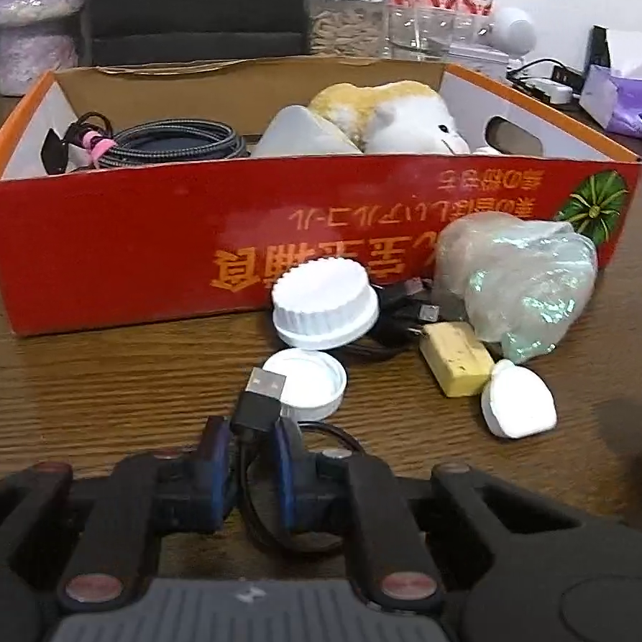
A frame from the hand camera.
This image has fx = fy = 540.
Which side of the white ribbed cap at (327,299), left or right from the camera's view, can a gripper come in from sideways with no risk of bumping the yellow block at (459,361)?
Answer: left
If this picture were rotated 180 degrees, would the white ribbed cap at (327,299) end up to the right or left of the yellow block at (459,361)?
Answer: right
